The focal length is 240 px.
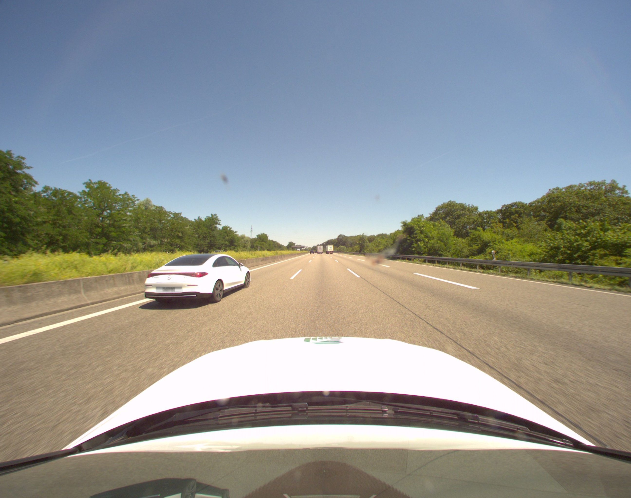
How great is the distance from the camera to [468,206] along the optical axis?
7040 centimetres

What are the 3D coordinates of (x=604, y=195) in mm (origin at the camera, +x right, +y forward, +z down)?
(44554, 37021, -8121)

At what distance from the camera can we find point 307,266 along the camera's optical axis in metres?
21.9

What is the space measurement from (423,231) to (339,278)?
24.1 m

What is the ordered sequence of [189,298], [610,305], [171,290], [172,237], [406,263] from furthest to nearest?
[172,237], [406,263], [610,305], [189,298], [171,290]

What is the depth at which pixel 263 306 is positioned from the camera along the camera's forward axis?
645 cm

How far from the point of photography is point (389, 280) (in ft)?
37.1

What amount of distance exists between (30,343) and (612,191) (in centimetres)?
6784

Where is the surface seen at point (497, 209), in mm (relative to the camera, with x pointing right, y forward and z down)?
(47426, 63133, -9955)

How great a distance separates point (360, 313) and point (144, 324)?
4.69 m

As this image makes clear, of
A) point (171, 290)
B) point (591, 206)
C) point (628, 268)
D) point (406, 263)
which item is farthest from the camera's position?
point (591, 206)

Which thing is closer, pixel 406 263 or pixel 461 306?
pixel 461 306

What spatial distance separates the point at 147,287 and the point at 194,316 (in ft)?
4.81

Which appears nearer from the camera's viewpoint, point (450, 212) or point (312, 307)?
point (312, 307)

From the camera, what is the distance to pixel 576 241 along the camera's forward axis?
1442cm

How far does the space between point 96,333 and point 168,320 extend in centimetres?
115

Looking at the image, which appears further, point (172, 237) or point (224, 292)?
point (172, 237)

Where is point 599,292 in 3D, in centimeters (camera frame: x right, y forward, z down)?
(914, 771, 146)

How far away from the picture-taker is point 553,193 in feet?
142

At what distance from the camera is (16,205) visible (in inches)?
911

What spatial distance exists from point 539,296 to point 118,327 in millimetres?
11135

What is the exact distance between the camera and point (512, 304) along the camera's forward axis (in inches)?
249

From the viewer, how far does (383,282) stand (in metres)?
10.8
